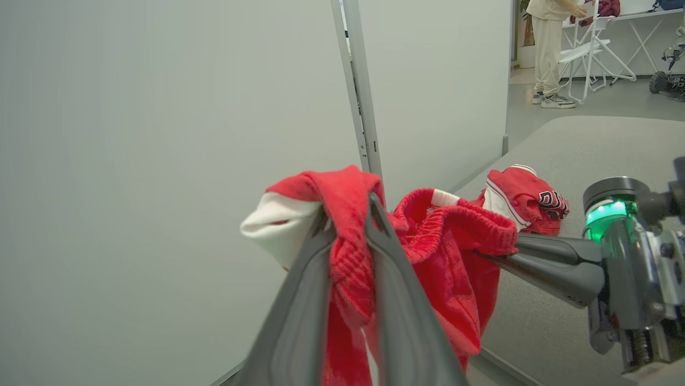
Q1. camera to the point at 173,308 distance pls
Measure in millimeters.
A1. 600 mm

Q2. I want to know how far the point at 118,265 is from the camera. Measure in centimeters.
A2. 51.6 cm

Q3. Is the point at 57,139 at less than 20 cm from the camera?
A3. no

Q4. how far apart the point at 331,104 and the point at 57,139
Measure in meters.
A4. 0.574 m

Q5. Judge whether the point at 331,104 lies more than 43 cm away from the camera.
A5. yes

